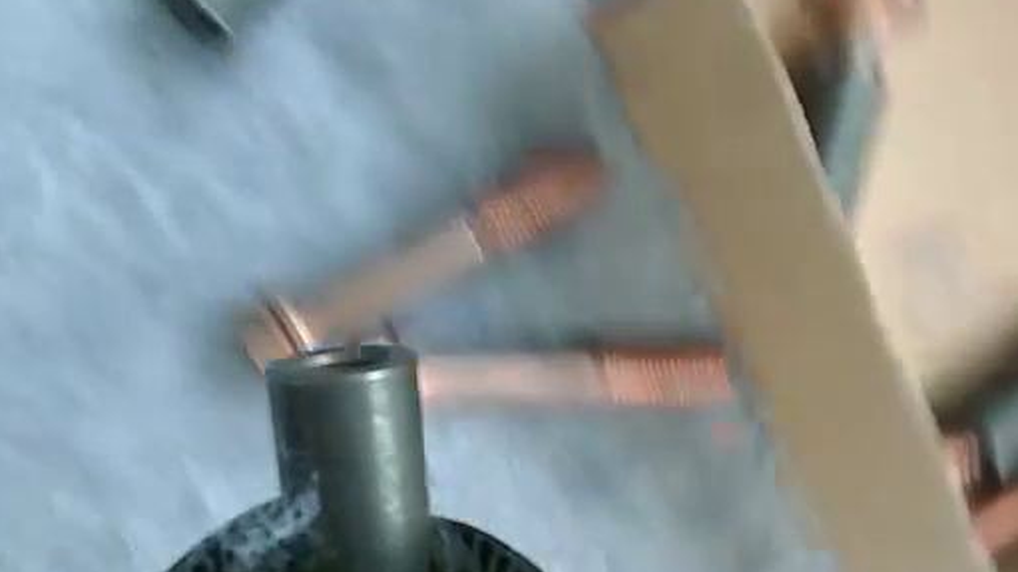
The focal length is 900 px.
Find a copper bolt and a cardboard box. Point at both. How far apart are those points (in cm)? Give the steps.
Copper bolt: at (558, 184), depth ≈ 16.8 cm
Cardboard box: at (845, 323), depth ≈ 14.2 cm
Difference across the image ≈ 4.9 cm
Depth difference = 16.8 − 14.2 = 2.6 cm
Total distance = √(difference across the image² + depth difference²) = √(4.9² + 2.6²) = 5.5 cm
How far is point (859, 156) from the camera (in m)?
0.17
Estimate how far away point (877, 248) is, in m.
0.18
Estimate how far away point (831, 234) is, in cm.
13.5
